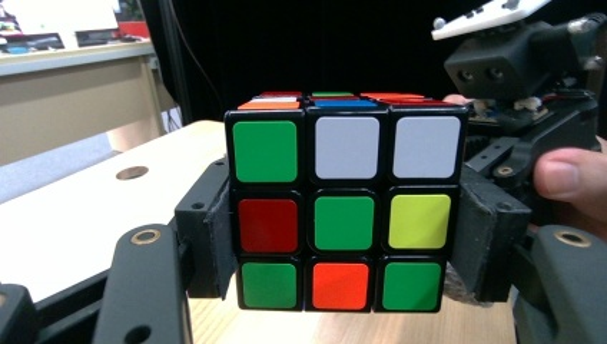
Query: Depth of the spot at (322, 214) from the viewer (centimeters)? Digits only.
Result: 8.6
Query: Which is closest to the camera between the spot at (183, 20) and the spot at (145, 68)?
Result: spot at (183, 20)
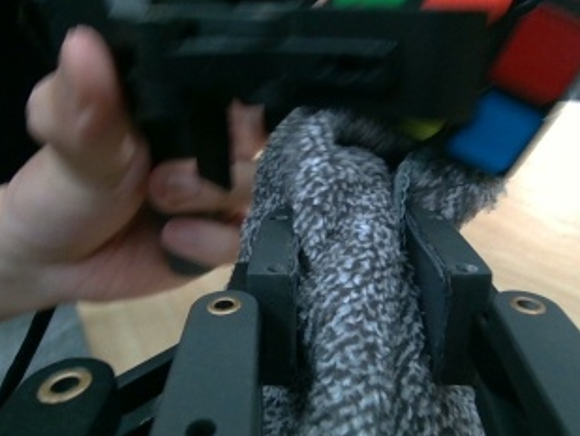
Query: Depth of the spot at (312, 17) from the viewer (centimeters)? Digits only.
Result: 8.4
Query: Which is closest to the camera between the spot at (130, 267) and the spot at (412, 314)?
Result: spot at (412, 314)
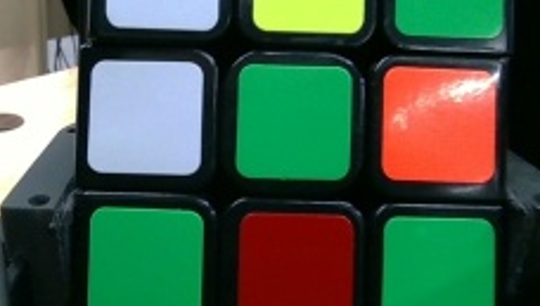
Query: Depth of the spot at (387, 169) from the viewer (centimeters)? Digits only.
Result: 7.8
